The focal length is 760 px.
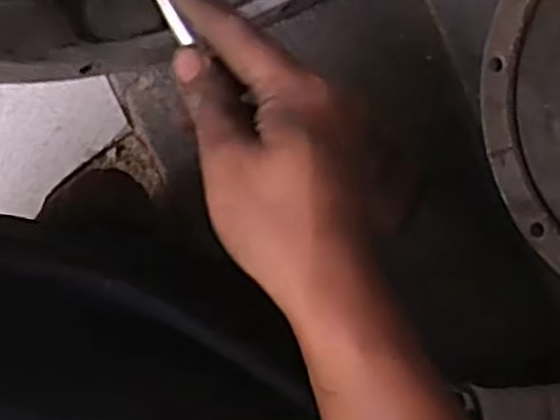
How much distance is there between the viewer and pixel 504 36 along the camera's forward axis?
0.427 m

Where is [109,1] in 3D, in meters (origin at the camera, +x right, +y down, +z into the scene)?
(-0.095, -0.119, 0.448)

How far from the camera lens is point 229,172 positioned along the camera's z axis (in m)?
0.312

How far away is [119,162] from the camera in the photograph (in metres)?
0.481

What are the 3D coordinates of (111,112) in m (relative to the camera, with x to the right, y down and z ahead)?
(-0.101, -0.059, 0.477)

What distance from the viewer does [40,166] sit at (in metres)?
0.473

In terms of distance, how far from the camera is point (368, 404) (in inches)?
12.06

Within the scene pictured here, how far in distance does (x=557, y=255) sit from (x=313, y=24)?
209 mm

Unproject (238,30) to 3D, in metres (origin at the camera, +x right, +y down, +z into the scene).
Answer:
(-0.016, -0.076, 0.330)

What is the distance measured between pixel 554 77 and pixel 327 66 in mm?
142

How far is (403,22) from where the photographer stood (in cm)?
48.8

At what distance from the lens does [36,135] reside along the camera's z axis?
0.473 metres

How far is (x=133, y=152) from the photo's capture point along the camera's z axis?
480 millimetres

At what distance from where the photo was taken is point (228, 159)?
312 millimetres
